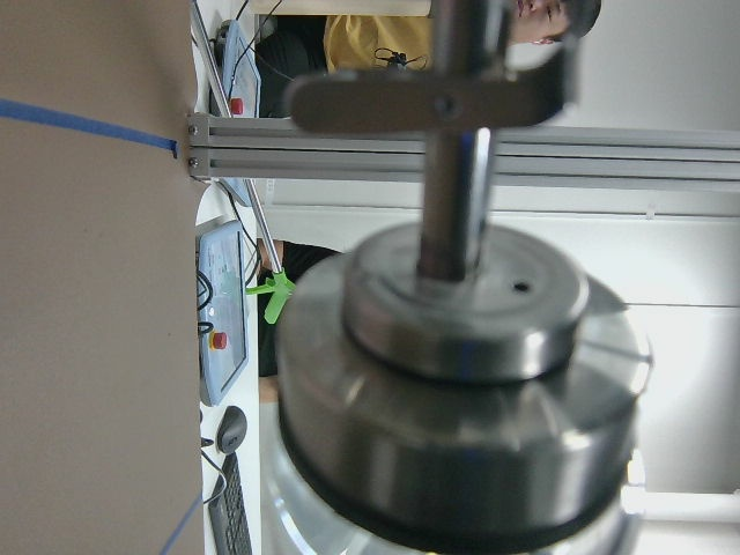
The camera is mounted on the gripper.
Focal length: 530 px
Operator: dist the spot at pixel (568, 148) to the spot at pixel (371, 345) in centimeters? Return JSON.
Robot: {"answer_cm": 47.4}
Operator: Would you say the spot at pixel (371, 345) sits under 33 cm away from the camera? Return JSON.
Robot: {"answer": true}
Operator: How distant is the spot at pixel (512, 384) from the spot at pixel (49, 535) in centimeters? Return JSON.
Robot: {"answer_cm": 35.6}
Operator: camera distance: the spot at pixel (568, 148) less than the spot at pixel (95, 393)? Return JSON.
Robot: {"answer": false}
Operator: Find the distance between the spot at pixel (512, 384) and the camera. Use centimeters. Return JSON.
Robot: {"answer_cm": 13.6}
Operator: the depth at the spot at pixel (49, 535) in centimeters? Return JSON.
Robot: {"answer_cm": 34.9}
Operator: please estimate depth for the spot at pixel (21, 414)
Use centimeters. Return JSON.
Robot: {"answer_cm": 31.9}
